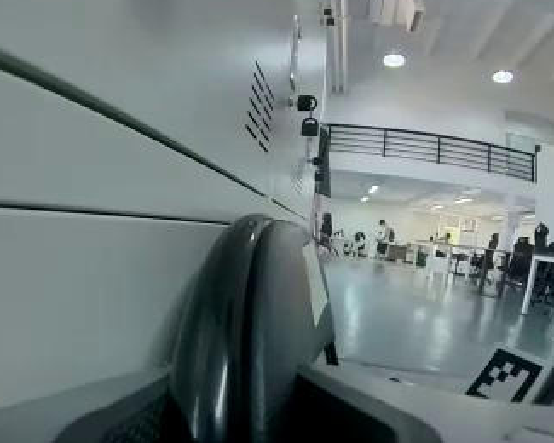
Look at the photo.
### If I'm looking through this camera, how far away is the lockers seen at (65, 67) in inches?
1.8 inches

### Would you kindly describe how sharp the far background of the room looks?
Somewhat soft and low in detail.

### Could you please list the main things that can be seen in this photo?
There are pale metal lockers with vents and keys, a dark glossy gripper, a railed balcony, ceiling lights, desks, chairs, people and a black-and-white patterned marker.

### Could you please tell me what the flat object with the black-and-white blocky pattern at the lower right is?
It looks like a square fiducial marker, the kind used for visual tracking.

